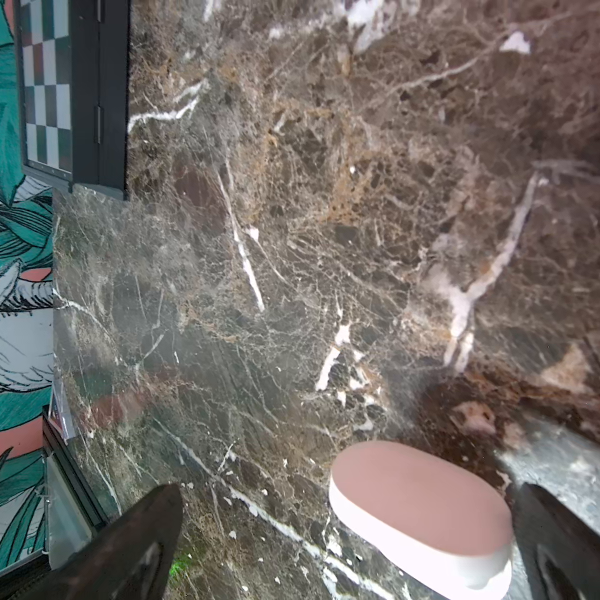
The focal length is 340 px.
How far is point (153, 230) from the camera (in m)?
0.260
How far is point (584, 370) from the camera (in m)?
0.108
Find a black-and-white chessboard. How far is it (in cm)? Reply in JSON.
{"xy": [46, 51], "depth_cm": 25.1}
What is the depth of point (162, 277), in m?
0.260
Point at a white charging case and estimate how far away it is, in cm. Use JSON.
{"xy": [423, 509], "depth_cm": 10.3}
